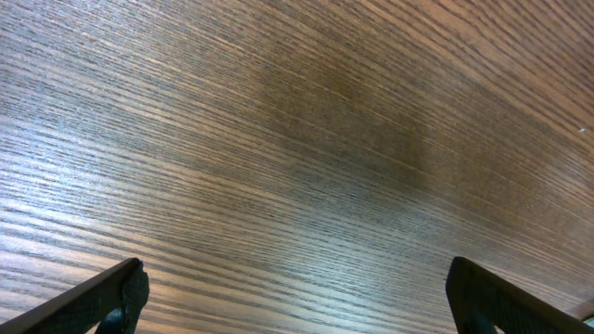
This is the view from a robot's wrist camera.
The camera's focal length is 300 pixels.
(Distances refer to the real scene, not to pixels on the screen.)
- point-to-point distance point (223, 57)–point (498, 26): 11.3 cm.
- point (568, 252) range from camera: 18.9 cm.
- depth of point (90, 263): 12.5 cm.
- point (223, 57) distance from lens: 10.6 cm.
- point (289, 109) camera distance: 11.8 cm.
